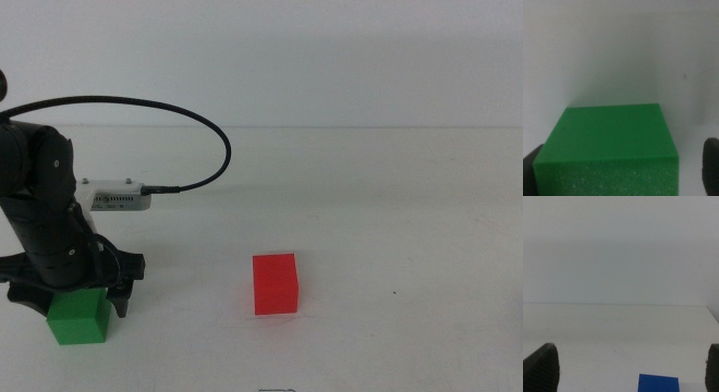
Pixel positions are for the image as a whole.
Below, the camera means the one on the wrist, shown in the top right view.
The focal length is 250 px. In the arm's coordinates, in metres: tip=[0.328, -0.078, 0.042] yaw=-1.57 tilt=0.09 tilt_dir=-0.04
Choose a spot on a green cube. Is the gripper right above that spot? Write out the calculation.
Green cube: pixel (611, 147)
Where the gripper would land: (631, 141)
Gap right in the image: about -0.009 m
Gap up in the image: about 0.018 m, ignoring height (the point only appears below the landing spot because of the viewpoint)
Image right, in the arm's axes = (cos(yaw), sin(yaw)) = (cos(-1.57), sin(-1.57)) = (0.001, -1.000)
Image up, in the arm's axes = (-sin(yaw), cos(yaw)) = (1.000, 0.001)
Move = gap right * image right + gap up * image up = -0.009 * (0.001, -1.000) + 0.018 * (1.000, 0.001) = (0.018, 0.009) m
Target = tip + move = (0.328, -0.078) + (0.018, 0.009) = (0.346, -0.069) m
Distance to move = sqrt(0.018^2 + 0.009^2) = 0.02012 m
Lined up (within 0.02 m)? 0.02012 >= 0.02, so no
